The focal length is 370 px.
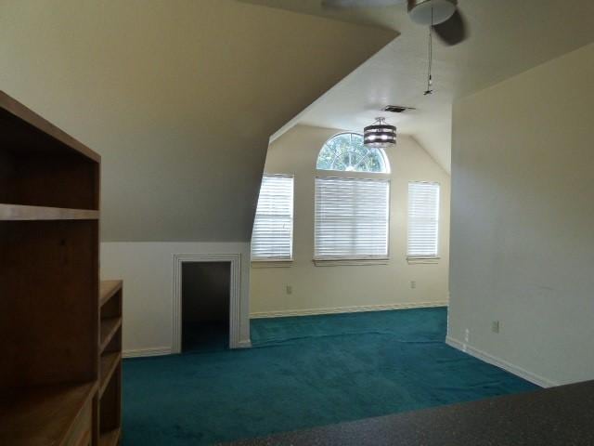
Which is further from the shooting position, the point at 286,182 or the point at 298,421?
the point at 286,182

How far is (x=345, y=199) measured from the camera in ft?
18.2

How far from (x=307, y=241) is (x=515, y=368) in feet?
9.58

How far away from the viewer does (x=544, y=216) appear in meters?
3.14

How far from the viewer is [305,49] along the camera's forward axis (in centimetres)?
243

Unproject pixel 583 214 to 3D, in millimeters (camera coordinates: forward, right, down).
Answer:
(2836, 2213, -68)

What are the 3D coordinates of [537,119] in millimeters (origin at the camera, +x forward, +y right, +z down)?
(3199, 2100, -902)

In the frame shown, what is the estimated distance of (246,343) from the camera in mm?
4004

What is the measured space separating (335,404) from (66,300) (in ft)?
7.12

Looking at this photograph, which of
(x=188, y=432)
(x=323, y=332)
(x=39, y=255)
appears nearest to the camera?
(x=39, y=255)

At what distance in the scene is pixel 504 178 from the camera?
3.52 m

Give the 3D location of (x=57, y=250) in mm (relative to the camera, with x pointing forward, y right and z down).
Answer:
(1264, -826, 94)

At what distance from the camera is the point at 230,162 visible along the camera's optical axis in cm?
312

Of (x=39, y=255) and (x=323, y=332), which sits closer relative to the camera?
(x=39, y=255)

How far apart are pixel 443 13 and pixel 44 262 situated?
2.29 m

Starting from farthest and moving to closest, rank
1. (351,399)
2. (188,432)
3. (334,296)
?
(334,296)
(351,399)
(188,432)

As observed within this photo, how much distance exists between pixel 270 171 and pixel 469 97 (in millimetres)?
2594

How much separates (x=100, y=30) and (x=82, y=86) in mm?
447

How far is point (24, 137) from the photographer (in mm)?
1049

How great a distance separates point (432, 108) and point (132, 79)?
336cm

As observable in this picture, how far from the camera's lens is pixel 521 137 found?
3359 mm

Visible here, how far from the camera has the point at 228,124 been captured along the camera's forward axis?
2811 millimetres

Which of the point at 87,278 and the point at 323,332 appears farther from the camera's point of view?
the point at 323,332
